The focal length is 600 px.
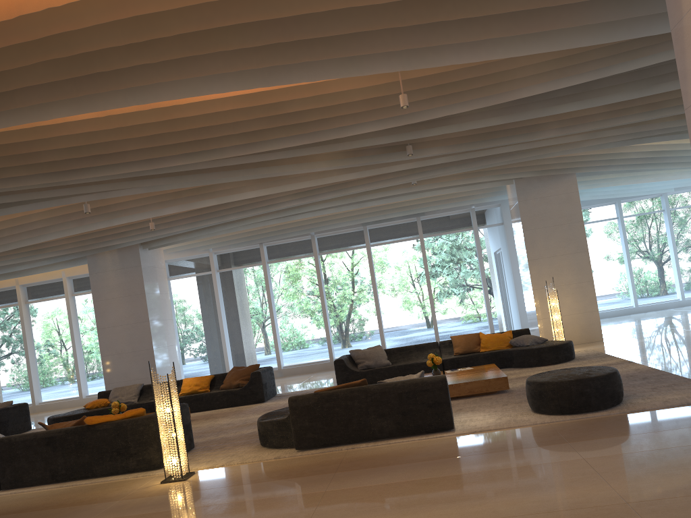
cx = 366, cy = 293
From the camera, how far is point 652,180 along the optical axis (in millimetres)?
15412

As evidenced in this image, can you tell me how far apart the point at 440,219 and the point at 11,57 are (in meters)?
11.5

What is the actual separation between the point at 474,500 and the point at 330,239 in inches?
476

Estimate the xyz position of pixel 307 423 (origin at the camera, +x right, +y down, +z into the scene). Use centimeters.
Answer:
(-61, 135, 619)

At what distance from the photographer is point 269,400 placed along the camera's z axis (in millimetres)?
10915

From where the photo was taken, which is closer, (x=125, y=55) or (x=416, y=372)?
(x=125, y=55)

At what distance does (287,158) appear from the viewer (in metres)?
8.52

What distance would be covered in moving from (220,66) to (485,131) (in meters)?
4.68

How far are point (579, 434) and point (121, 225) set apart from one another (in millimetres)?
9729

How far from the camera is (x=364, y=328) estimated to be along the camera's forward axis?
1550 cm

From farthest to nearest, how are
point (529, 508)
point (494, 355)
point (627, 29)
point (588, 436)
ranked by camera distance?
1. point (494, 355)
2. point (627, 29)
3. point (588, 436)
4. point (529, 508)

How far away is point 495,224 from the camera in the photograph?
49.6ft

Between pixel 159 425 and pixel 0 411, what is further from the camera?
pixel 0 411

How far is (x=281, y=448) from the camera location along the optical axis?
21.4 ft

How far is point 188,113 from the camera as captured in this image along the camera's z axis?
6758mm

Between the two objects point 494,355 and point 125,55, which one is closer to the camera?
point 125,55

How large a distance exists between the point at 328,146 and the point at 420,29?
2.79 m

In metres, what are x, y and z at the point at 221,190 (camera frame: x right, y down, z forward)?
(-2.39, -1.70, 9.88)

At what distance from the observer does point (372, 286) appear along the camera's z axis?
1527cm

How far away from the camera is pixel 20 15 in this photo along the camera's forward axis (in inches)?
175

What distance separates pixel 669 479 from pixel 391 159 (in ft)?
20.1

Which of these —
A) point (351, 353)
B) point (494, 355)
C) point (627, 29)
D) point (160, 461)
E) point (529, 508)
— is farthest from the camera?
point (351, 353)

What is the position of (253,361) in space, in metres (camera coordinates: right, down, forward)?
(-2.98, 1.80, 15.79)
